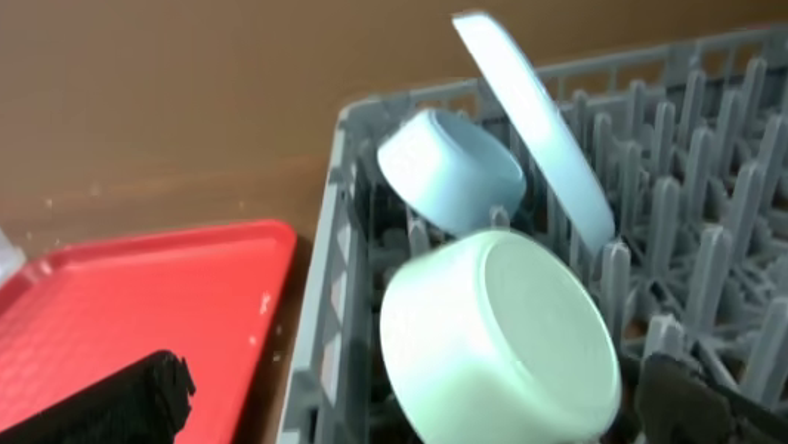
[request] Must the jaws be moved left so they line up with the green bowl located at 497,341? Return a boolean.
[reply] False
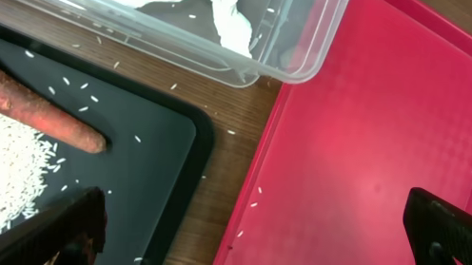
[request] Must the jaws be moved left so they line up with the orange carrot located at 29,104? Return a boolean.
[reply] True
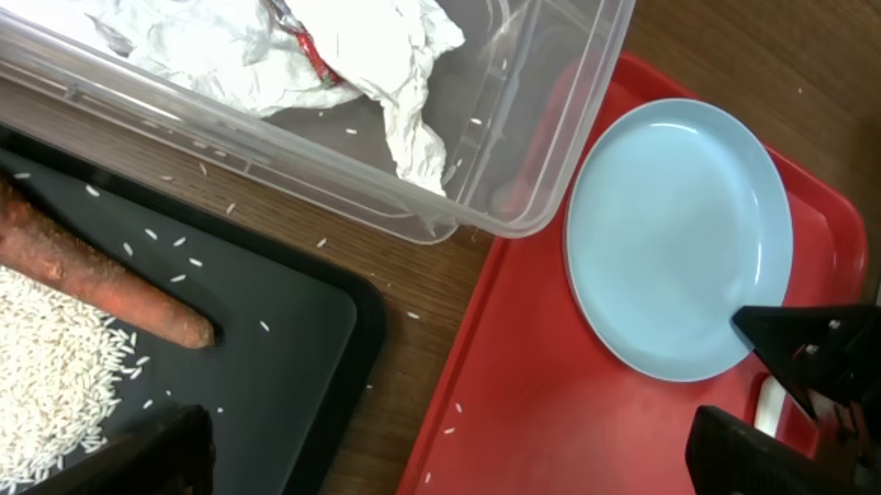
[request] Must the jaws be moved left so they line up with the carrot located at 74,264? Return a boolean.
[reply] True
